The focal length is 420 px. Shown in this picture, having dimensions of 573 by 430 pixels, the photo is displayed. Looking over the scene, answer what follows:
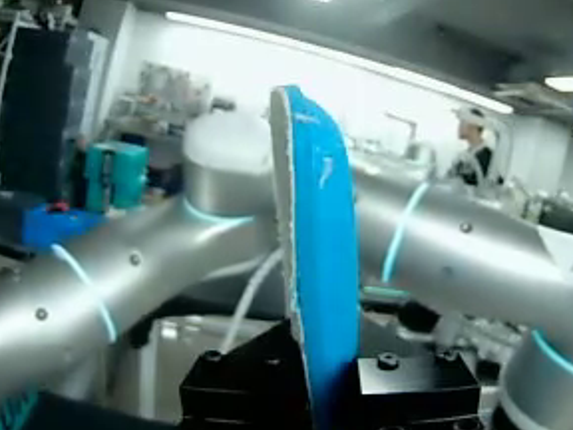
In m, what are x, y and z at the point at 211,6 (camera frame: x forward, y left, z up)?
(4.476, 0.928, 2.412)

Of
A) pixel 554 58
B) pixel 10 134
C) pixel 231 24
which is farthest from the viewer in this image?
pixel 231 24

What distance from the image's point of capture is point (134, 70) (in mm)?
4833

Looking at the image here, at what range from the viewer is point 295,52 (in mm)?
4884

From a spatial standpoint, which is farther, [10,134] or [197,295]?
[10,134]

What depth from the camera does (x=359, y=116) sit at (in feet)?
16.332

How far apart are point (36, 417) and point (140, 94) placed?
480.7 centimetres

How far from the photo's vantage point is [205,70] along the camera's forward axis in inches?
191.51

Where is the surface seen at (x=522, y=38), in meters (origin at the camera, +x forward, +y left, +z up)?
(3.741, -2.539, 1.866)

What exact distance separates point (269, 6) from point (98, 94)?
2322 mm

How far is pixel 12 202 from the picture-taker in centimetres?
162.0

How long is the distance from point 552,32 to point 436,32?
1.564 m

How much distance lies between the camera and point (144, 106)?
4747mm

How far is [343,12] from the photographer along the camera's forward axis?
451.6 centimetres

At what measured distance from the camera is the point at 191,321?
127.0cm

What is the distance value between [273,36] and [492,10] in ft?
8.424

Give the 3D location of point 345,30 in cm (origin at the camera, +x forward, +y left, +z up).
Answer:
(455.3, -66.6, 214.4)

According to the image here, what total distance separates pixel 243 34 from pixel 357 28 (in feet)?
4.573

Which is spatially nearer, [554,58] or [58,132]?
[58,132]

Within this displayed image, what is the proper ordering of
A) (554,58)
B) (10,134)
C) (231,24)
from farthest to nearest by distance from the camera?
(231,24), (554,58), (10,134)

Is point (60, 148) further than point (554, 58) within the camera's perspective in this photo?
No

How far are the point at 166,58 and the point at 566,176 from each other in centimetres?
555.6

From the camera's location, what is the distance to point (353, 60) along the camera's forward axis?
15.878 ft
